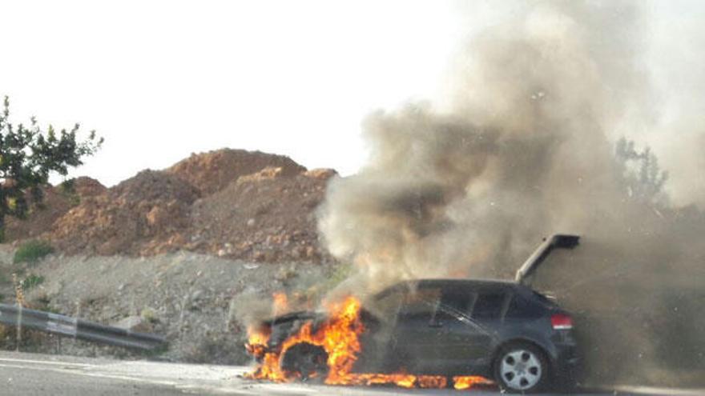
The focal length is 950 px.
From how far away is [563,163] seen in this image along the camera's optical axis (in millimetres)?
16953

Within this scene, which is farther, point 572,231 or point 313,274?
point 313,274

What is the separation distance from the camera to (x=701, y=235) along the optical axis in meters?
16.4

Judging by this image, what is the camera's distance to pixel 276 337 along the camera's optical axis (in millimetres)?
11836

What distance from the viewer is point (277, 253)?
23.9 meters

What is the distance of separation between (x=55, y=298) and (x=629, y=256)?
1396 centimetres

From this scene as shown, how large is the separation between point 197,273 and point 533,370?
12886 millimetres

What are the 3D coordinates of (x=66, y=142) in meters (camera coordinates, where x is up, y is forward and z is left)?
(1.36, 23.42, 7.04)

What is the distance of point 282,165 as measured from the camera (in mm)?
35906

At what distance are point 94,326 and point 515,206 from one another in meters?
7.67

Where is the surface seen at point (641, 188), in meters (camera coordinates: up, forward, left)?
(0.18, 17.67, -5.36)

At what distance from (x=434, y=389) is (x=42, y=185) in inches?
607

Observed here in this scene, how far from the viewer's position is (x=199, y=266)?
2342cm

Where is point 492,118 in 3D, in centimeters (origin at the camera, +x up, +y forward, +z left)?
(146, 1750, -257)

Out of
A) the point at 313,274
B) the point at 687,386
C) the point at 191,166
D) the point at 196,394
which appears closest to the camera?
the point at 196,394

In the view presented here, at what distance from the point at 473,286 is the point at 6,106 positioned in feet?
51.5

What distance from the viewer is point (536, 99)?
694 inches

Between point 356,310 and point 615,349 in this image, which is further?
point 615,349

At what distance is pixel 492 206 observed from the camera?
16.4 meters

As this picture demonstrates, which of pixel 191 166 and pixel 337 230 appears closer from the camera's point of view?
pixel 337 230

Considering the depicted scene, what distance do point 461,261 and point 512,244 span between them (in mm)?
1044

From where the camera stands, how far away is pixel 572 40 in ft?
59.7

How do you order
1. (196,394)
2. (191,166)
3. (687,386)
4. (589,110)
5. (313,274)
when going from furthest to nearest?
1. (191,166)
2. (313,274)
3. (589,110)
4. (687,386)
5. (196,394)
